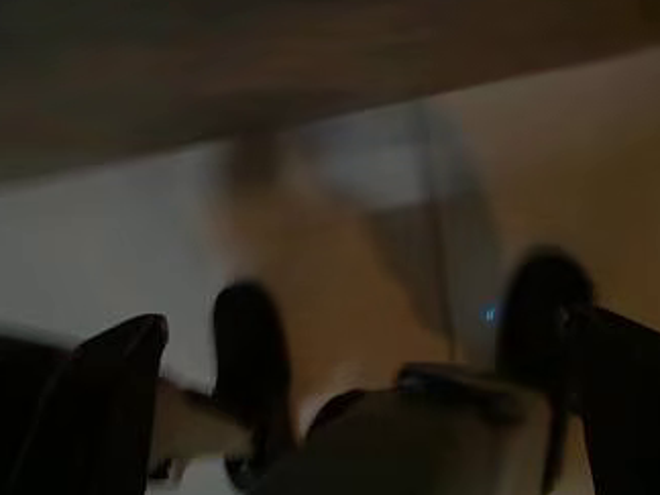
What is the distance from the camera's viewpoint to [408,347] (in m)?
0.668

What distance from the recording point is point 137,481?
9.8cm

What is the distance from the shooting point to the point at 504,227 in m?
0.640

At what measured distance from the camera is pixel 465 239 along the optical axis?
649 mm

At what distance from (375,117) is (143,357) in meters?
0.582

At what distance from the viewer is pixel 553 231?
62.8 cm

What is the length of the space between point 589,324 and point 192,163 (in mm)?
645

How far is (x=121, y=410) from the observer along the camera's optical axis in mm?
92

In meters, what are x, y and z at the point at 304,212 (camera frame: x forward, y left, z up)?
(0.693, 0.023, 0.030)

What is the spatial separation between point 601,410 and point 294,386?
60.7cm

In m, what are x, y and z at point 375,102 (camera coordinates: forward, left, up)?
(0.650, -0.035, 0.116)

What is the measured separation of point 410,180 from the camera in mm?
664

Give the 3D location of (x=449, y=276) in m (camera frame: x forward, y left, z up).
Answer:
(0.654, -0.092, -0.021)

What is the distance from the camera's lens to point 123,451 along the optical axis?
0.093 m

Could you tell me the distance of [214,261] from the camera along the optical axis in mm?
720
